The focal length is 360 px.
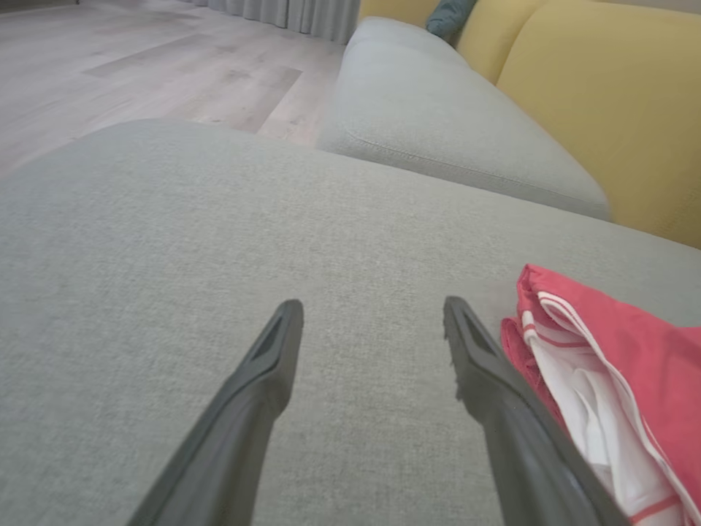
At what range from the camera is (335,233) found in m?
0.273

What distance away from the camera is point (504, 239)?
12.56 inches

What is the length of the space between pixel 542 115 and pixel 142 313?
3.883ft

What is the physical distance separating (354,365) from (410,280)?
83 mm

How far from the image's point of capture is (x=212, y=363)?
0.573 ft

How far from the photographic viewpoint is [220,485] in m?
0.056

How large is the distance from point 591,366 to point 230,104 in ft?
5.305

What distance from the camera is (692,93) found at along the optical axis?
571 millimetres

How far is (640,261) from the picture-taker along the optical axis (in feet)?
1.139

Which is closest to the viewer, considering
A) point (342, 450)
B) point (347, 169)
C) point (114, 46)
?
point (342, 450)

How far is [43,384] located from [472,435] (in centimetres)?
19.8

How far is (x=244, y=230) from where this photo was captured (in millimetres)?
257

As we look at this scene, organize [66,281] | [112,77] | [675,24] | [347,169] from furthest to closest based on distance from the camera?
[112,77], [675,24], [347,169], [66,281]

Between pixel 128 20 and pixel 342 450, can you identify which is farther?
pixel 128 20

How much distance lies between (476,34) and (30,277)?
7.112 ft

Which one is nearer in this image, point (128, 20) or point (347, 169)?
point (347, 169)

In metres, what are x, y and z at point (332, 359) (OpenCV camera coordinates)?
(-0.009, 0.051, 0.189)

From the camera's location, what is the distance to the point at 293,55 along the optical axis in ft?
8.294

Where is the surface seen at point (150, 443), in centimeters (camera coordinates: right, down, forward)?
(-8.2, 7.4, 14.5)

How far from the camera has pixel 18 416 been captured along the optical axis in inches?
5.66

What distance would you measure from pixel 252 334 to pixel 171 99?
60.34 inches

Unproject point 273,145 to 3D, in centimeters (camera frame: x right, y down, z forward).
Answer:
(-8.4, -12.8, 40.1)

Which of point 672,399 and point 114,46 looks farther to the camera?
point 114,46
